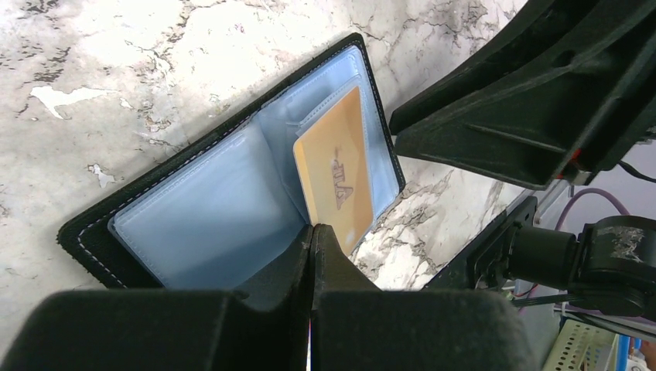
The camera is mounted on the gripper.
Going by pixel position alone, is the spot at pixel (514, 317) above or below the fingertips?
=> below
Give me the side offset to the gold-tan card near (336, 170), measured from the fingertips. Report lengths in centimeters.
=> 1.0 centimetres to the right
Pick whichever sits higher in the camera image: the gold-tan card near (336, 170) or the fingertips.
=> the gold-tan card near (336, 170)
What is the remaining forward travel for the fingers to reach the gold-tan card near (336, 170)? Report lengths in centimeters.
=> 2.1 centimetres
